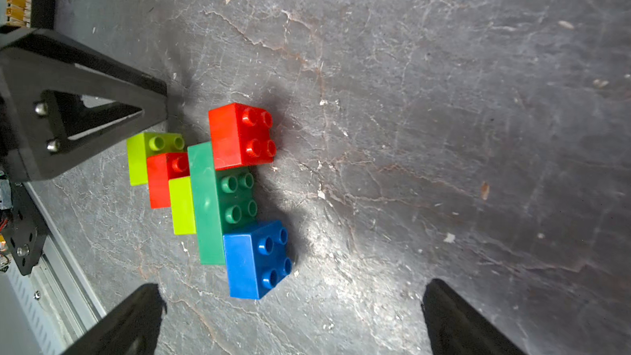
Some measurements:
Input: Need depth of the green brick at <222, 190> from the camera. [inches] Number only.
Output: 5.9
Input: Give the lateral move that would center the gripper on the lego at <259, 263>. [inches] Number only. Count right as positive.
Output: -0.6
Input: In the image from the wrist camera, what shift lines the gripper up on the green brick at <222, 190> in inches? Number only. Use signs: + is right and down.
Output: [-1.5, -0.1]
Input: depth of the lego at <259, 263>
[inches] Number only.
Output: 5.4
